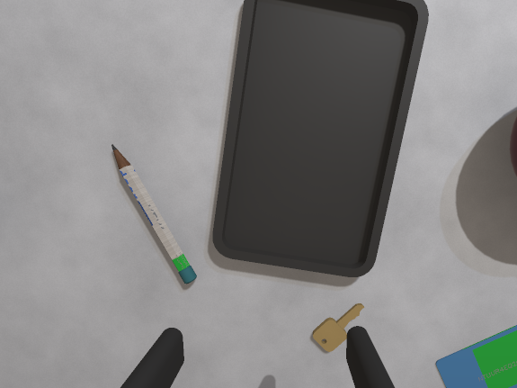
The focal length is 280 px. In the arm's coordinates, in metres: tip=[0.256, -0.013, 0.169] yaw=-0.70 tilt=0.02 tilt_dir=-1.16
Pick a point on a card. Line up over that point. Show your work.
Card: pixel (498, 366)
Going straight down, the gripper lands at: (271, 275)
Offset right in the picture ~ 0.174 m
Offset up in the picture ~ -0.077 m
Picture right, in the arm's axes = (cos(yaw), sin(yaw)) = (cos(-0.70), sin(-0.70)) = (0.765, -0.644)
Picture up, in the arm's axes = (-sin(yaw), cos(yaw)) = (0.644, 0.765)
Move = offset right * picture right + offset up * picture up = 0.174 * (0.765, -0.644) + (-0.077) * (0.644, 0.765) = (0.084, -0.171) m
Target = tip + move = (0.256, -0.013) + (0.084, -0.171) = (0.340, -0.184) m
Distance to move = sqrt(0.084**2 + (-0.171)**2) = 0.191 m
Already lined up (within 0.02 m)? 0.191 >= 0.02, so no
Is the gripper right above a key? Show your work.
Key: pixel (335, 329)
Going straight down, the gripper lands at: (271, 275)
Offset right in the picture ~ 0.046 m
Offset up in the picture ~ -0.041 m
Picture right, in the arm's axes = (cos(yaw), sin(yaw)) = (cos(-0.70), sin(-0.70)) = (0.765, -0.644)
Picture up, in the arm's axes = (-sin(yaw), cos(yaw)) = (0.644, 0.765)
Move = offset right * picture right + offset up * picture up = 0.046 * (0.765, -0.644) + (-0.041) * (0.644, 0.765) = (0.009, -0.061) m
Target = tip + move = (0.256, -0.013) + (0.009, -0.061) = (0.265, -0.074) m
Distance to move = sqrt(0.009**2 + (-0.061)**2) = 0.062 m
Lined up (within 0.02 m)? 0.062 >= 0.02, so no
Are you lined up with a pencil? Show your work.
Pencil: pixel (155, 218)
Going straight down, the gripper lands at: (271, 275)
Offset right in the picture ~ -0.077 m
Offset up in the picture ~ 0.045 m
Picture right, in the arm's axes = (cos(yaw), sin(yaw)) = (cos(-0.70), sin(-0.70)) = (0.765, -0.644)
Picture up, in the arm's axes = (-sin(yaw), cos(yaw)) = (0.644, 0.765)
Move = offset right * picture right + offset up * picture up = -0.077 * (0.765, -0.644) + 0.045 * (0.644, 0.765) = (-0.030, 0.084) m
Target = tip + move = (0.256, -0.013) + (-0.030, 0.084) = (0.226, 0.071) m
Distance to move = sqrt((-0.030)**2 + 0.084**2) = 0.089 m
Lined up (within 0.02 m)? 0.089 >= 0.02, so no
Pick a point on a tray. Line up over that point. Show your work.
Tray: pixel (316, 127)
Going straight down, the gripper lands at: (271, 275)
Offset right in the picture ~ 0.032 m
Offset up in the picture ~ 0.104 m
Picture right, in the arm's axes = (cos(yaw), sin(yaw)) = (cos(-0.70), sin(-0.70)) = (0.765, -0.644)
Picture up, in the arm's axes = (-sin(yaw), cos(yaw)) = (0.644, 0.765)
Move = offset right * picture right + offset up * picture up = 0.032 * (0.765, -0.644) + 0.104 * (0.644, 0.765) = (0.091, 0.059) m
Target = tip + move = (0.256, -0.013) + (0.091, 0.059) = (0.347, 0.046) m
Distance to move = sqrt(0.091**2 + 0.059**2) = 0.108 m
Already lined up (within 0.02 m)? 0.108 >= 0.02, so no
